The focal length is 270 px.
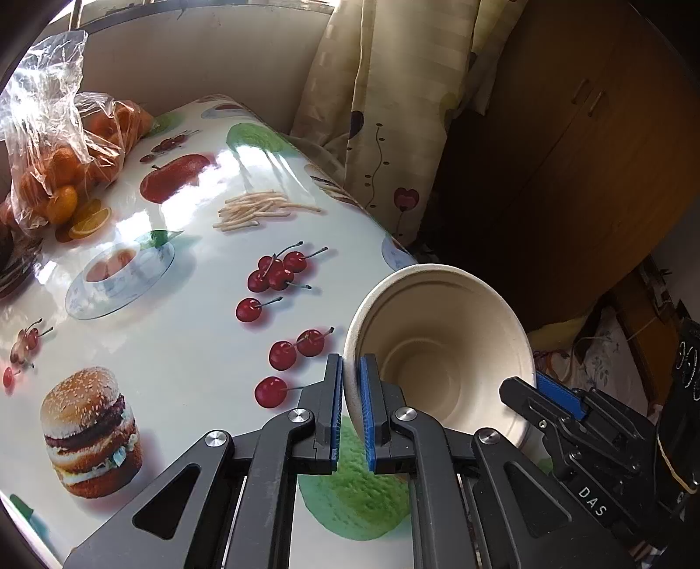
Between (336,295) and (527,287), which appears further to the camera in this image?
(527,287)

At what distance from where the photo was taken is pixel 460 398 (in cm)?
16.8

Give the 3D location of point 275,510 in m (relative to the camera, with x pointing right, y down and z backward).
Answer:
(-0.016, 0.048, -0.044)

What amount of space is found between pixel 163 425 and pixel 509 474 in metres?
0.170

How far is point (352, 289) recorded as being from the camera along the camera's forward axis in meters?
0.202

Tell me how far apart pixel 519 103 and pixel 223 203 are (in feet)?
2.627

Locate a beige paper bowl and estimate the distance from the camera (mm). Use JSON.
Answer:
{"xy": [442, 345], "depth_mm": 179}

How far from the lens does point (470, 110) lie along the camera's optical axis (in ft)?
1.999

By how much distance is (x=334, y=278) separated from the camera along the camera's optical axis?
20.3 centimetres

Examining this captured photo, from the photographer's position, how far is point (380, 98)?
304 mm

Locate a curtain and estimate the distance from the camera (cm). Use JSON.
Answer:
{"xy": [384, 109], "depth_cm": 31.5}

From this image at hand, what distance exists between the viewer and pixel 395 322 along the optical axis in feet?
0.532

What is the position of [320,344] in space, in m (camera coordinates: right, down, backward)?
(-0.018, 0.034, -0.175)

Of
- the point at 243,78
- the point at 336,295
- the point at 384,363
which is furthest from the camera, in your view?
the point at 243,78

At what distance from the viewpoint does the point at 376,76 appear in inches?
11.02

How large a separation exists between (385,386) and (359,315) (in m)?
0.043

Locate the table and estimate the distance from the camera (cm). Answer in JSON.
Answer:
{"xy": [197, 350], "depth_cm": 14.9}

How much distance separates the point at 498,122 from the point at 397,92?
0.509 m

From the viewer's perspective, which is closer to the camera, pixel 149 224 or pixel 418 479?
pixel 418 479

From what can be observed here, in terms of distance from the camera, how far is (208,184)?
0.223 metres

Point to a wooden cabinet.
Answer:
(568,153)
